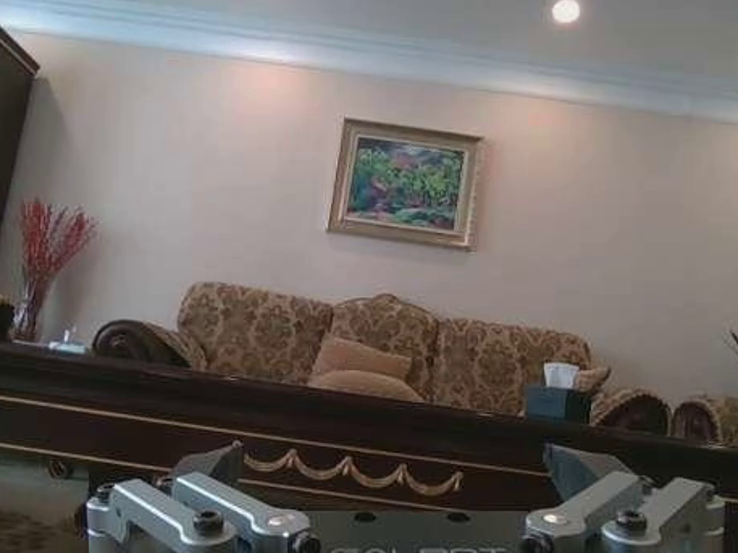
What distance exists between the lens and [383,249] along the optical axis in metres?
3.608

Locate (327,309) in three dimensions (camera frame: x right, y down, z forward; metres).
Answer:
(-0.221, 0.175, 3.295)

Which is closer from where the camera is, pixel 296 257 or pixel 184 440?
pixel 184 440

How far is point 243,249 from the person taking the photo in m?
3.599

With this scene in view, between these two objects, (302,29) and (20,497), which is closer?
(20,497)

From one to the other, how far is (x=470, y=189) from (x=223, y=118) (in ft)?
4.925

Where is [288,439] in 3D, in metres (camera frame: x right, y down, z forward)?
(-0.163, 0.327, 1.254)

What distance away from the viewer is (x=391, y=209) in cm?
364.4

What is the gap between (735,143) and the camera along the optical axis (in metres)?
3.737

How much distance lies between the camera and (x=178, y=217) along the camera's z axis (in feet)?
11.914

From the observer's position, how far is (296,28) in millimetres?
3817

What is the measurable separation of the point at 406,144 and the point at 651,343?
5.855 feet

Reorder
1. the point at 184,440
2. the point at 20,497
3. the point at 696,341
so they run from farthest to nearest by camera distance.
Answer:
the point at 696,341 → the point at 20,497 → the point at 184,440

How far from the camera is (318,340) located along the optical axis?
3.180 m

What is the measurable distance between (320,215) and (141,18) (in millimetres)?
1636

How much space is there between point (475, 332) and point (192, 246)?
1654 millimetres

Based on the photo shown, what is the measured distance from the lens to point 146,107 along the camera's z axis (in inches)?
148.02

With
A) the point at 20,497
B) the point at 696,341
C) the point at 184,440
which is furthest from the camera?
the point at 696,341

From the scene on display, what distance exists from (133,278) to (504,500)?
285.3cm

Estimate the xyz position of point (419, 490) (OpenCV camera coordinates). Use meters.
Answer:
(0.099, 0.428, 1.241)

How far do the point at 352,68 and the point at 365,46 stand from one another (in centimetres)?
15.7

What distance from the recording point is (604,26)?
11.221 ft

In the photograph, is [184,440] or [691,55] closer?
[184,440]
